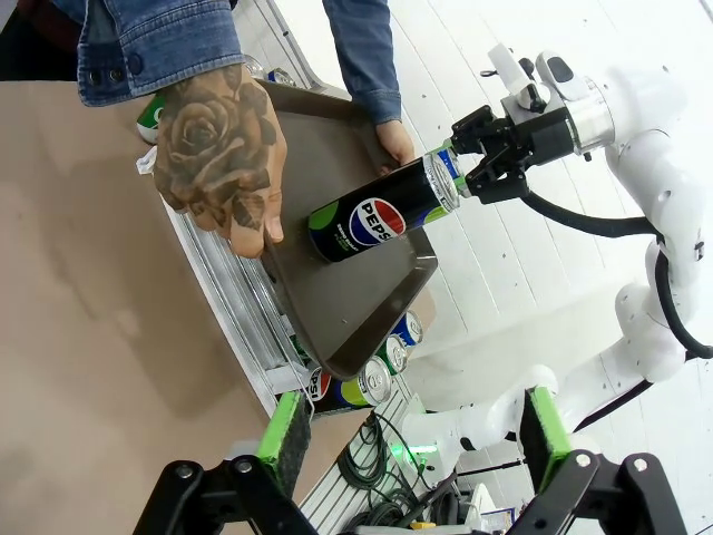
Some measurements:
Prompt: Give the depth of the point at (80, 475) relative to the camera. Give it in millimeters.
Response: 258

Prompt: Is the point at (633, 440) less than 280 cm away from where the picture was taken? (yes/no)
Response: yes

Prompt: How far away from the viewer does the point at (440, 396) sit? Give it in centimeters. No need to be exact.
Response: 206

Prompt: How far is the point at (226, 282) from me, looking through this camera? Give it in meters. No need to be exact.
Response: 0.48

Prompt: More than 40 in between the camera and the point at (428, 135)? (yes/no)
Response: yes

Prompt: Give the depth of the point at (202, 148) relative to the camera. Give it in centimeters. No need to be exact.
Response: 25

